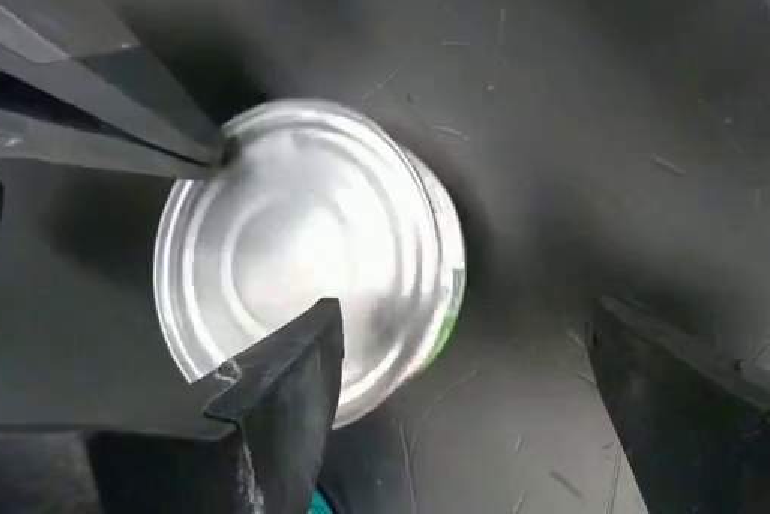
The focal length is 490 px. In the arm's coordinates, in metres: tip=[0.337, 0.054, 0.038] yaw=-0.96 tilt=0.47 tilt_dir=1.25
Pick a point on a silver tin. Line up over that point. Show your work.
Silver tin: pixel (321, 220)
Spot straight below the gripper: (507, 302)
Offset right in the image ≈ -0.046 m
Offset up in the image ≈ 0.025 m
Image right, in the arm's axes = (cos(yaw), sin(yaw)) = (cos(-0.96), sin(-0.96)) = (0.574, -0.819)
Image up, in the arm's axes = (-sin(yaw), cos(yaw)) = (0.819, 0.574)
Move = offset right × image right + offset up × image up = -0.046 × (0.574, -0.819) + 0.025 × (0.819, 0.574) = (-0.006, 0.052) m
Target = tip + move = (0.337, 0.054) + (-0.006, 0.052) = (0.331, 0.106) m
Length of the move = √((-0.006)² + 0.052²) = 0.052 m
Lined up before the move (within 0.02 m)? 0.052 ≥ 0.02, so no
